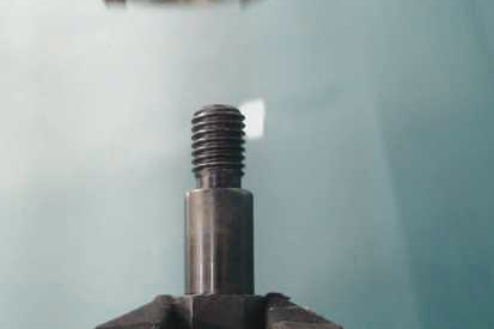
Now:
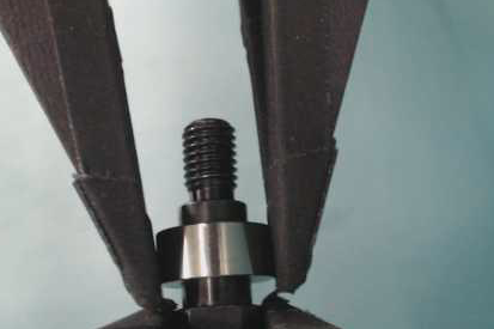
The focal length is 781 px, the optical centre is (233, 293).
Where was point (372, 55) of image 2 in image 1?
out of view
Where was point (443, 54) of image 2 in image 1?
out of view
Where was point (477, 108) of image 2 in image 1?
out of view
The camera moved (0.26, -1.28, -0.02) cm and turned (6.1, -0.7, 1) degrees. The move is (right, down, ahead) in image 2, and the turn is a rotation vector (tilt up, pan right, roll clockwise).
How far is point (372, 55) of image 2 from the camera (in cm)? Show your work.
Match in image 1: out of view, so can't triangulate
Estimated depth ≈ 34.4 cm
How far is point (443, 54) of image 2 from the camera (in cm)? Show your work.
Match in image 1: out of view, so can't triangulate
Estimated depth ≈ 33.6 cm
